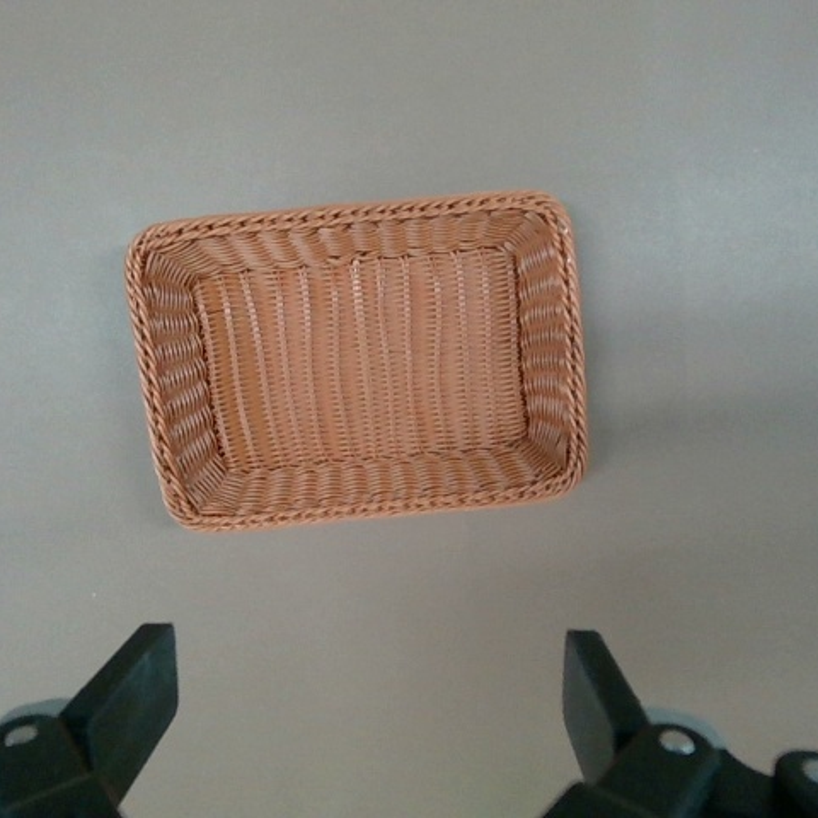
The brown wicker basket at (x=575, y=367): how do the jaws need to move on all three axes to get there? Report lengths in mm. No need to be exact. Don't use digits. one hundred thirty-nine millimetres right, then sixty-nine millimetres up, then three hundred seventy-one millimetres forward
